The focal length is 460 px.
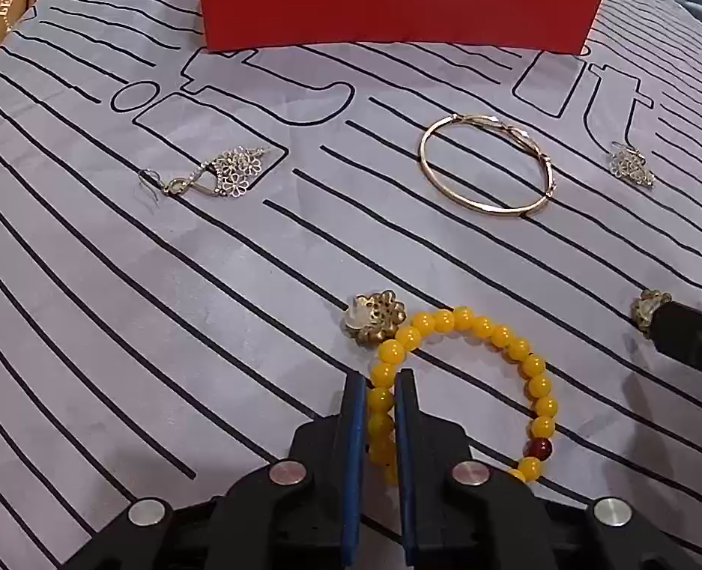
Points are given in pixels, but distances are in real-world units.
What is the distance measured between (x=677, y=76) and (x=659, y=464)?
0.28m

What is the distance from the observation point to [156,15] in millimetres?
242

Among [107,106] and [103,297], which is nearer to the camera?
[103,297]

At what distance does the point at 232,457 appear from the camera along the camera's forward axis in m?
0.13

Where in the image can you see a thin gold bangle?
(488, 164)

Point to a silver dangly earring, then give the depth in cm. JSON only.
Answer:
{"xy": [214, 175], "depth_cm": 17.7}

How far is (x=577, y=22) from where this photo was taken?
21.8 centimetres

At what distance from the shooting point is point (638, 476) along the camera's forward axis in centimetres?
12.4

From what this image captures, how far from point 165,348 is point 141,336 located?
0.033 ft

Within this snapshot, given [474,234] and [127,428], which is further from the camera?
[474,234]

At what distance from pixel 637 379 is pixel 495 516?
116mm

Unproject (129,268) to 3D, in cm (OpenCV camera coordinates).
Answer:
(-8.2, -0.5, 15.5)

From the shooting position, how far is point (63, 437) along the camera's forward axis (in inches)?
4.90

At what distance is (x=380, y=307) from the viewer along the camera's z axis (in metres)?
0.15

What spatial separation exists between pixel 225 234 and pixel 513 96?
6.24 inches

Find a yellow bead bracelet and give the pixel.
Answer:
[510, 345]

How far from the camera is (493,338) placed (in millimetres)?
147

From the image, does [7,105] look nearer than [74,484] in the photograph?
No

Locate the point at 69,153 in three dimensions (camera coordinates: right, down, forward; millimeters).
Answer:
(-133, -59, 180)

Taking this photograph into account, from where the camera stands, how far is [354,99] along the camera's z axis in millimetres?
202
